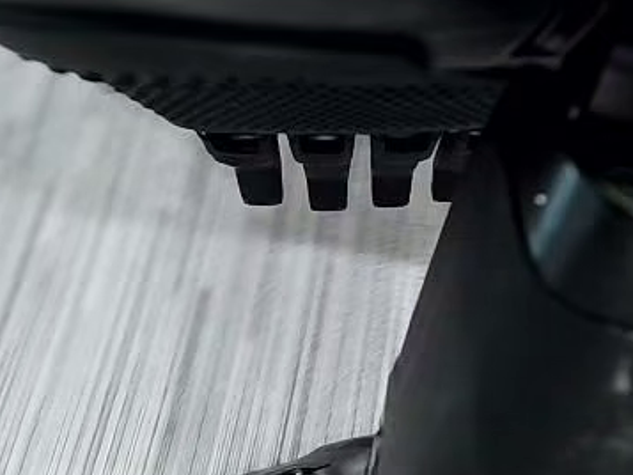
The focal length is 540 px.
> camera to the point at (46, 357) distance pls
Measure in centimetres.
63 centimetres
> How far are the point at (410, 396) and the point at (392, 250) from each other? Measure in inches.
23 inches
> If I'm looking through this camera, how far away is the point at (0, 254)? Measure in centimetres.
68 centimetres
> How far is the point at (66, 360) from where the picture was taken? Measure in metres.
0.62 metres
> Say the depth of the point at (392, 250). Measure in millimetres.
651 millimetres
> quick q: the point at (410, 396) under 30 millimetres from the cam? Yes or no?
No
